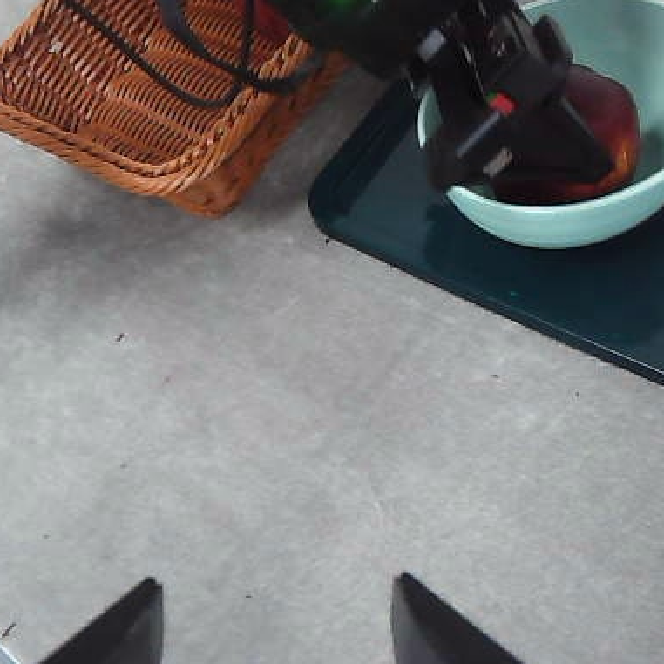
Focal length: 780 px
<question>If the bowl seen at (645, 42) were slid sideways to the farther side edge of the photo, which edge would it reach, right or left?</question>
<answer>left</answer>
<question>After a quarter turn to the right, which edge would the bowl seen at (645, 42) be closer to, the top or bottom?</question>
<answer>bottom</answer>
